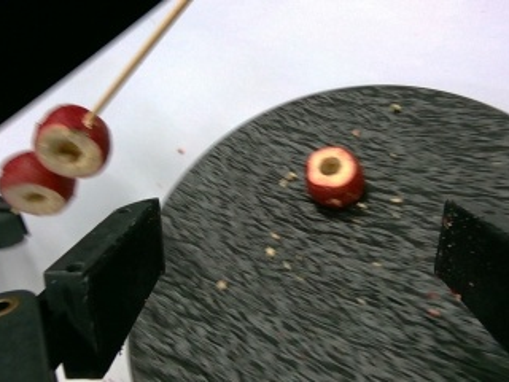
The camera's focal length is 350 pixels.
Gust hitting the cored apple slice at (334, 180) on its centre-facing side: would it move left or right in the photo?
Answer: Right.
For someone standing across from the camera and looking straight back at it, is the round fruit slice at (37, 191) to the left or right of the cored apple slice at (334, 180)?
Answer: Right.
